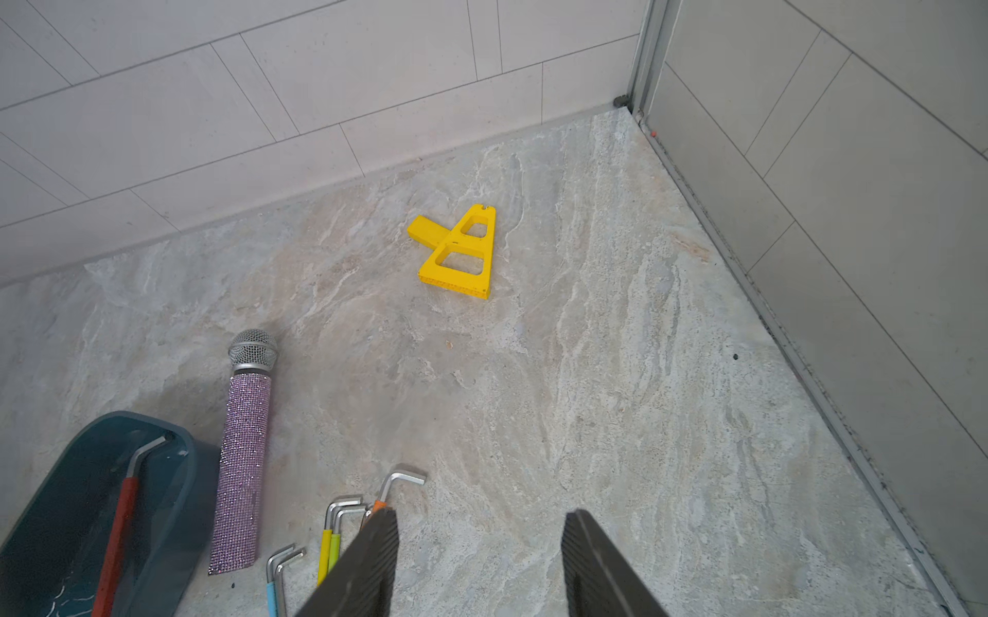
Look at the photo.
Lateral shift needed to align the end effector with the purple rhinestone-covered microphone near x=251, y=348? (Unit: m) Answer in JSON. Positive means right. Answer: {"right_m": -0.283}
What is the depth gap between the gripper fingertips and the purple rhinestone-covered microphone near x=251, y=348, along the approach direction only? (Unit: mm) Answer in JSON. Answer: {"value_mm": 301}
